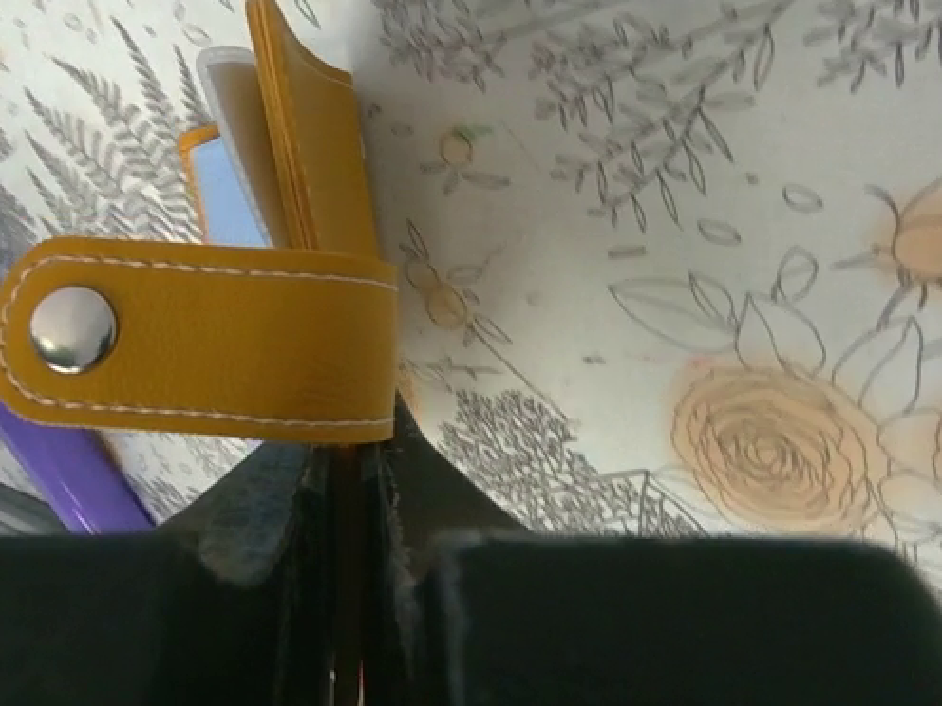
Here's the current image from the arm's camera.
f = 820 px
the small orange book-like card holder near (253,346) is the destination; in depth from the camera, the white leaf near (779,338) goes closer
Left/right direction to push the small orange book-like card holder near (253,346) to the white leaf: right.
